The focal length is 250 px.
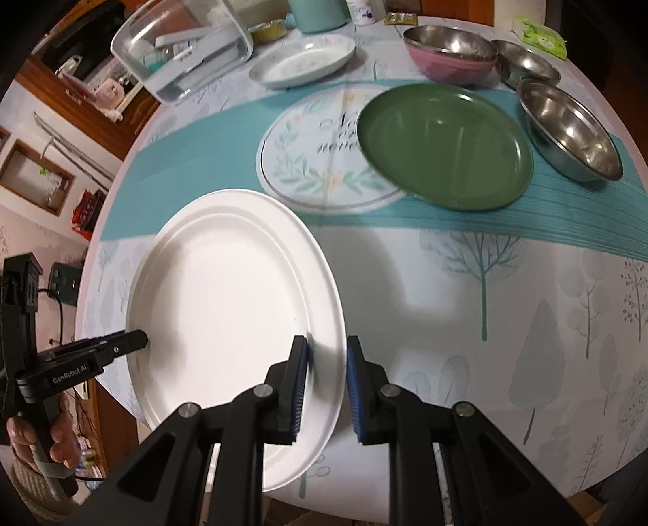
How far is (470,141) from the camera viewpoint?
184 mm

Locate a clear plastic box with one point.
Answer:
(182, 44)

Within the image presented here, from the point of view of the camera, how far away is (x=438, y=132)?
19.7 cm

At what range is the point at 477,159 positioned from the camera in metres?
0.179

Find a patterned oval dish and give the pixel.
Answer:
[301,60]

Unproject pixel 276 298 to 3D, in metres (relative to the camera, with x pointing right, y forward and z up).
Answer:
(-0.029, 0.147, -0.012)

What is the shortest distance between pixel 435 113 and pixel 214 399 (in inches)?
13.08

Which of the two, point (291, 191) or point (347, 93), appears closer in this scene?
point (291, 191)

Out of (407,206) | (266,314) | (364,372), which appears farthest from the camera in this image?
(407,206)

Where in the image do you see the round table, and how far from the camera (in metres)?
(506, 307), 0.150 metres

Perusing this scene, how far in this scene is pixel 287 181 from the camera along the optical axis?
0.758 feet

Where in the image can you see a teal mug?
[318, 14]

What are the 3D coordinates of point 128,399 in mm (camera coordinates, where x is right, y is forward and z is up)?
(-270, 229, -167)

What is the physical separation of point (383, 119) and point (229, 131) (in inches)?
8.43

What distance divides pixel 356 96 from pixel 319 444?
0.342 metres

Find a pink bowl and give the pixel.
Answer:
(450, 55)

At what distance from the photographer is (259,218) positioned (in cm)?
14.8

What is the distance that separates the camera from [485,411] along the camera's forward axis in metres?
0.135

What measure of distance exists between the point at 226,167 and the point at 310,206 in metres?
0.138

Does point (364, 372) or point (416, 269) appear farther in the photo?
point (416, 269)

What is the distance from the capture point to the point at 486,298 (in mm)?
156

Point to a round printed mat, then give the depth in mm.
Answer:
[307, 161], 231 mm

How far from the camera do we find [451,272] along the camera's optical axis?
6.65 inches
